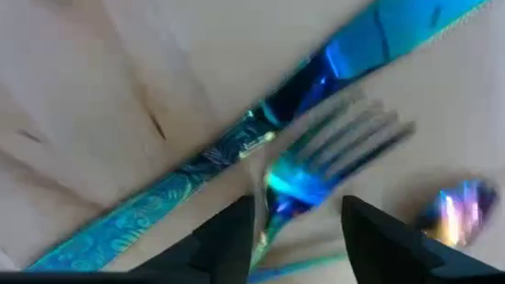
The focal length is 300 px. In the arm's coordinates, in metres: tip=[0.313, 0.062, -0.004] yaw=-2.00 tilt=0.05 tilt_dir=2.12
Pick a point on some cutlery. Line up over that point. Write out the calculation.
Cutlery: at (308, 171)
Where the gripper would land: (307, 213)
Gap right in the picture ≈ -0.001 m
Gap up in the picture ≈ 0.016 m
Picture right, in the arm's axes = (cos(yaw), sin(yaw)) = (cos(-2.00), sin(-2.00)) = (-0.416, -0.909)
Picture up, in the arm's axes = (-sin(yaw), cos(yaw)) = (0.909, -0.416)
Move = gap right × picture right + gap up × picture up = -0.001 × (-0.416, -0.909) + 0.016 × (0.909, -0.416) = (0.015, -0.006) m
Goal = tip + move = (0.313, 0.062) + (0.015, -0.006) = (0.328, 0.056) m
Distance to move = √(0.015² + (-0.006)²) = 0.016 m
Already lined up (within 0.02 m)? 0.016 < 0.02, so yes
